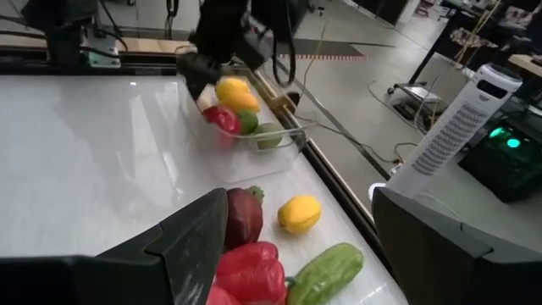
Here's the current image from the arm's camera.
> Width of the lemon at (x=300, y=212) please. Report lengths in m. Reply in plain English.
Something like 0.061 metres.
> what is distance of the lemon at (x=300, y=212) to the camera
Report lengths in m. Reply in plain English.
The depth is 0.382 metres.
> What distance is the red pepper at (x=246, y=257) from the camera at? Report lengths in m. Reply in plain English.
It's roughly 0.300 metres from the lens.
